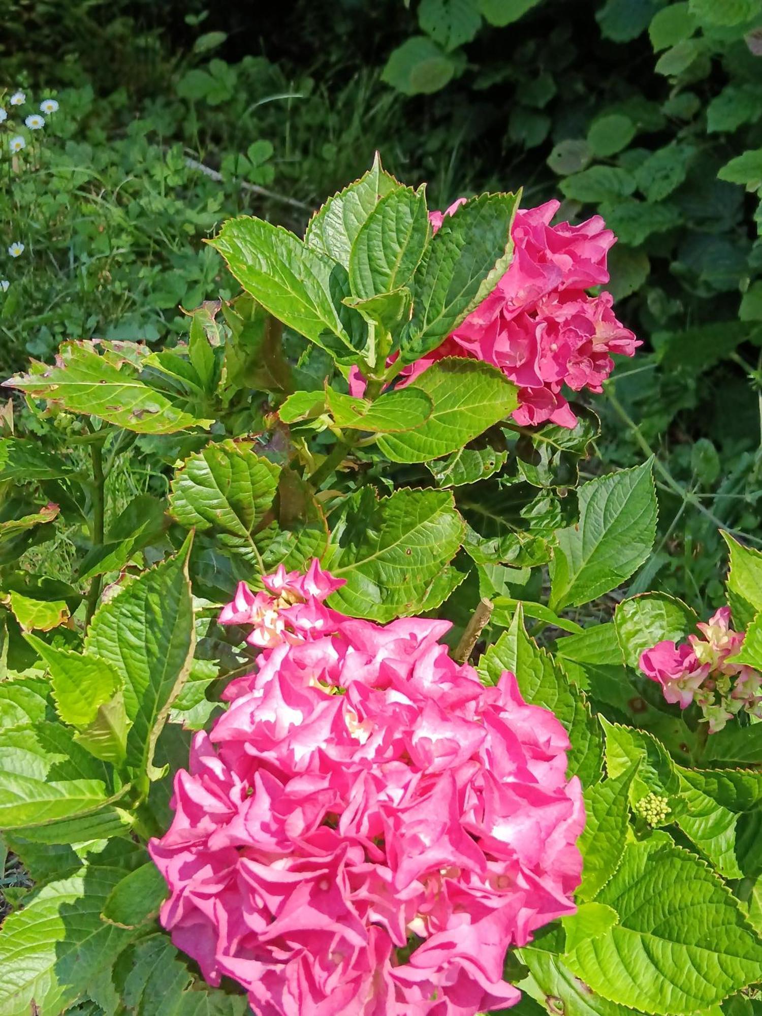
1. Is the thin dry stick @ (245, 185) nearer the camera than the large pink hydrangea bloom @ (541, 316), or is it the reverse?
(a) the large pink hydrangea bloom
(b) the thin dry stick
a
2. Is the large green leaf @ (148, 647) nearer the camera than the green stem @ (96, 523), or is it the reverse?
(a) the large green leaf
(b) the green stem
a
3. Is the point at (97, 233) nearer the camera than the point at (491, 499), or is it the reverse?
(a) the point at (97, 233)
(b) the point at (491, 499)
b
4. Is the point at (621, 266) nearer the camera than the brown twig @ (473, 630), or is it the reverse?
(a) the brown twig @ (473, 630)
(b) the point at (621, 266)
a
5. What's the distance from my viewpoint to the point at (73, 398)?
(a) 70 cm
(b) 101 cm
a
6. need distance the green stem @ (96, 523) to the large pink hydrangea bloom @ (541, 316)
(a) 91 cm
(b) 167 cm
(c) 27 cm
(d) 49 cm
c
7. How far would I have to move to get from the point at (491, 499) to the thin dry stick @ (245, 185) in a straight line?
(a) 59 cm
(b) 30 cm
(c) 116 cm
c
